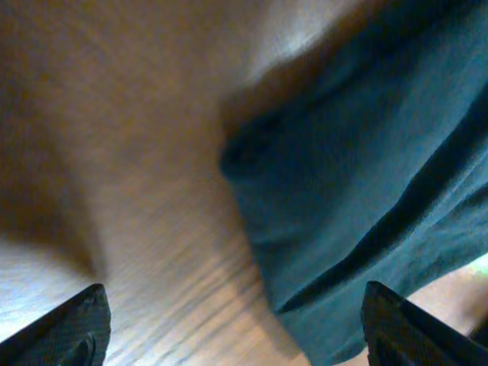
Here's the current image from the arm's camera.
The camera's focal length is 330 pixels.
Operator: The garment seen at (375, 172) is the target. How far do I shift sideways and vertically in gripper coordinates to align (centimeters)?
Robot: Move 4.9 centimeters to the right and 2.4 centimeters up.
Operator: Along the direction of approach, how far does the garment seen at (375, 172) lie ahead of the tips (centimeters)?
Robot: Roughly 3.6 centimeters ahead of the tips.
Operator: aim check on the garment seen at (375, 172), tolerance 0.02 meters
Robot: No
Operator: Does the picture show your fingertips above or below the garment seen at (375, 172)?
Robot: In the picture, the fingertips are below the garment seen at (375, 172).
